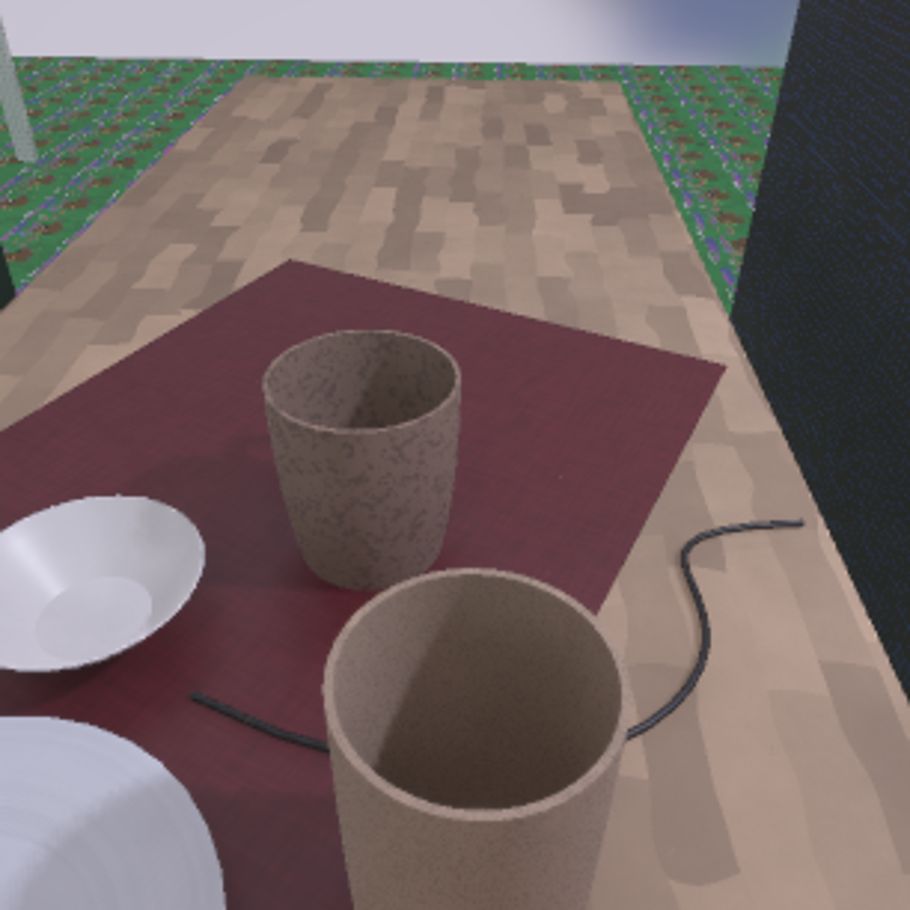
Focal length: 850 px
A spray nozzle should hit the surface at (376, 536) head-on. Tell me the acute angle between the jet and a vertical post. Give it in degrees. roughly 84°
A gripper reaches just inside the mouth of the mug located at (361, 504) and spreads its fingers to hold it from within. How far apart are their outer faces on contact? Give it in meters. roughly 0.090 meters
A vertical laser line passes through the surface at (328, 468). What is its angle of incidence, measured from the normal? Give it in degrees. roughly 88°
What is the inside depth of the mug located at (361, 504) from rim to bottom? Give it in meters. roughly 0.102 meters
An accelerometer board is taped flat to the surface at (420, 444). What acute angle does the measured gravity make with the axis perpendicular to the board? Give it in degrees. roughly 89°
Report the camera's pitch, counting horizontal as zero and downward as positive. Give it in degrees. roughly 37°
